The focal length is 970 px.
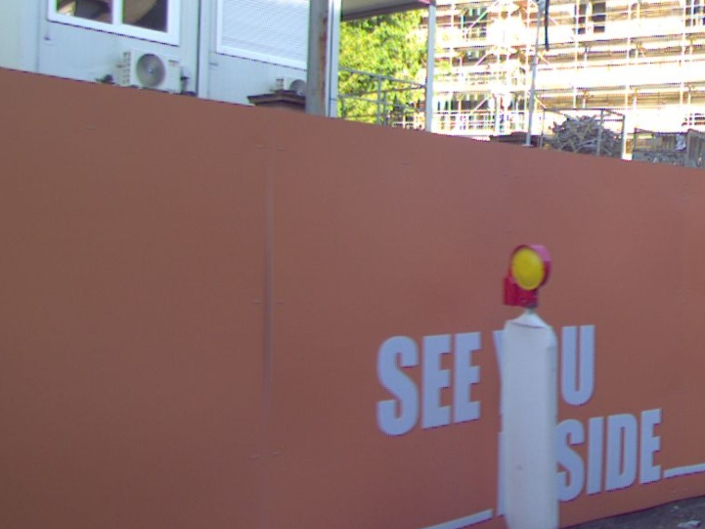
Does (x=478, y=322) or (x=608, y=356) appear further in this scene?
(x=608, y=356)

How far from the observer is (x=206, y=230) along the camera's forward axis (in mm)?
3745

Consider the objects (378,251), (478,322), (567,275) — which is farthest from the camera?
(567,275)

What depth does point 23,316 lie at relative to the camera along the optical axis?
331cm

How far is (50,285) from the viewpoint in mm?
3360

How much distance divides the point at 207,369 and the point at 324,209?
2.65 ft

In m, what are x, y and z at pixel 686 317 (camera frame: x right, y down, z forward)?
(2.02, 0.31, 5.65)

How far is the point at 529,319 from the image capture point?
15.9ft

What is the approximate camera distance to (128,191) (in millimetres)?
3550

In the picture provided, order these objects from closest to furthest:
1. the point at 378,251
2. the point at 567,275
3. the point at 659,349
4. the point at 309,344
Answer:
the point at 309,344 < the point at 378,251 < the point at 567,275 < the point at 659,349

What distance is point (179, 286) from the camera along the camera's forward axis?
3.68 meters

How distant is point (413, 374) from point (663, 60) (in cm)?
4054

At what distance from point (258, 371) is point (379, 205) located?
0.90 meters

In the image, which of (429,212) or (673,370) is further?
(673,370)

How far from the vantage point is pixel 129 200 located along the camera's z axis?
11.6ft

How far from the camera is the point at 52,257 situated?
3353 mm

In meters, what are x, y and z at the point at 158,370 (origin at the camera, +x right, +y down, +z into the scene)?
(-0.67, 0.36, 3.59)

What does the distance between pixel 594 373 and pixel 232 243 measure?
236 centimetres

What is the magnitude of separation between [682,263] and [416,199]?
6.86ft

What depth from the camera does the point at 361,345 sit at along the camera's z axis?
13.8ft

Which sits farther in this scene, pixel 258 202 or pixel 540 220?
pixel 540 220

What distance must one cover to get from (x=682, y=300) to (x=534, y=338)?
163cm

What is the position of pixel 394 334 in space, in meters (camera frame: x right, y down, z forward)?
(0.19, 0.30, 4.31)
